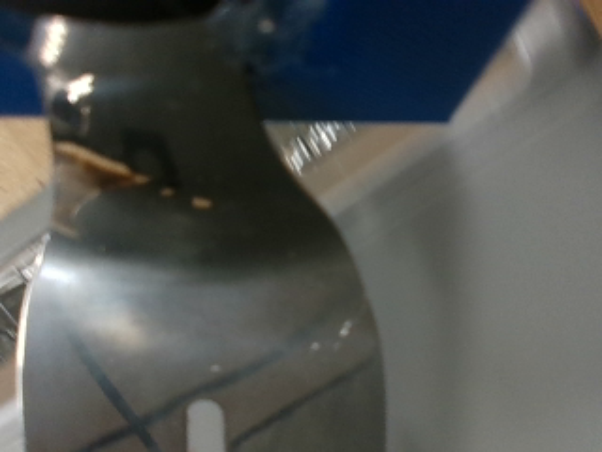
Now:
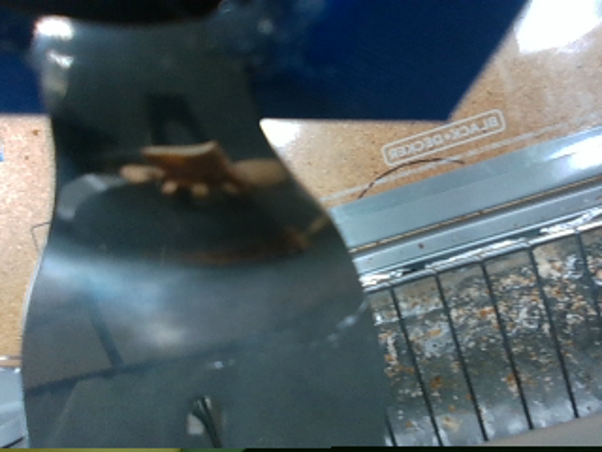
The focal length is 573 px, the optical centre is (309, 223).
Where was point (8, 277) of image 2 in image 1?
out of view
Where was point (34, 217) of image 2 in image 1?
out of view
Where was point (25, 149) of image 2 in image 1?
out of view
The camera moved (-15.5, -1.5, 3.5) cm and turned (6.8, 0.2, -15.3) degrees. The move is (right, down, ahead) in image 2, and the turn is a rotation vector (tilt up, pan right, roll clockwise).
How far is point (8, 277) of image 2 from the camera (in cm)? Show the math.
Match in image 1: out of view, so can't triangulate
Depth ~ 39.0 cm
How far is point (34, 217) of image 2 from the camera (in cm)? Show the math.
Match in image 1: out of view, so can't triangulate
Depth ~ 38.3 cm
